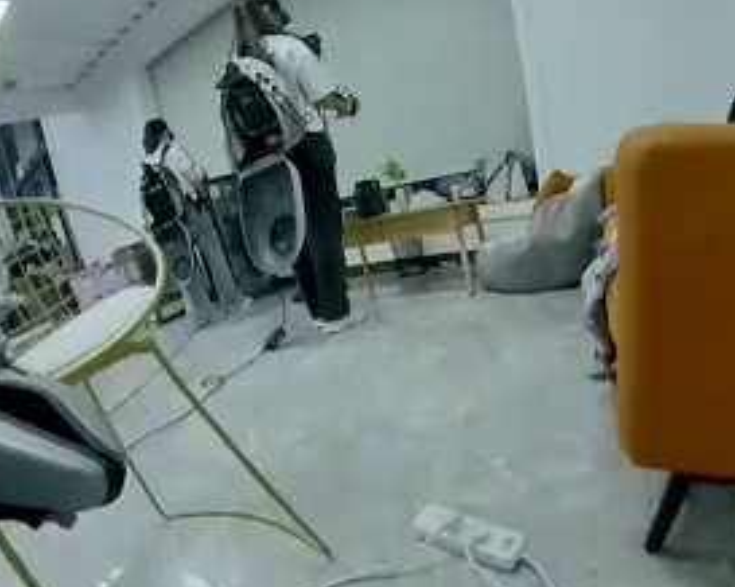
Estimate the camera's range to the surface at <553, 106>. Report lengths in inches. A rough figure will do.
Estimated at 93 in.
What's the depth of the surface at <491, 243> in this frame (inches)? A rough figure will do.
78 in from the camera.
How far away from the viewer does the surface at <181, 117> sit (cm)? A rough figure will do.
That's 411 cm.
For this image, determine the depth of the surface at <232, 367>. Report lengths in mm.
1819 mm, roughly.
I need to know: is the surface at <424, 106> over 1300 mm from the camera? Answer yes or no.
yes
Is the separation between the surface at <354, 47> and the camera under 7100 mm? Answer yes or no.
yes
